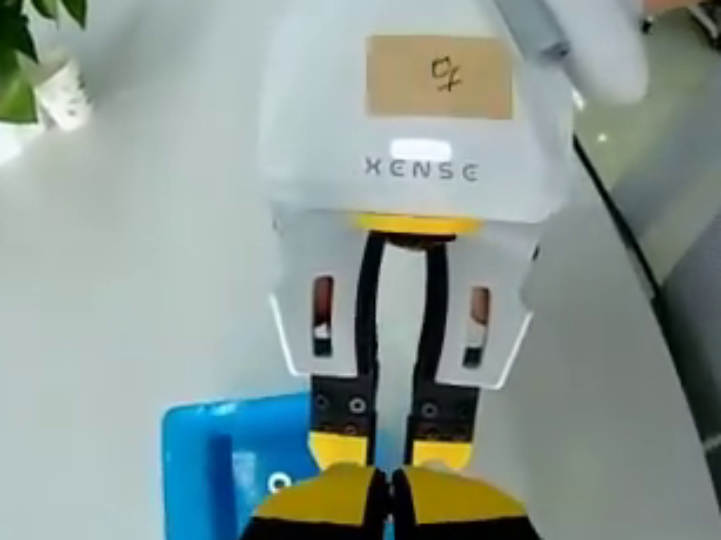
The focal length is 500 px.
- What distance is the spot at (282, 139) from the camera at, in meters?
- Roughly 0.086 meters.
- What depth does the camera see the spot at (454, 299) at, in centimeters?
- It's roughly 15.4 centimeters from the lens.
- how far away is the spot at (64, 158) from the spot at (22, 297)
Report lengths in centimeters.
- Best guess: 17.7 centimeters.
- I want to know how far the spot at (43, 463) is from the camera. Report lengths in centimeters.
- It's about 30.0 centimeters away.
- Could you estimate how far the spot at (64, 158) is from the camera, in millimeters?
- Looks like 476 millimeters.
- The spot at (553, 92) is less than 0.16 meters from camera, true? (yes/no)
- yes
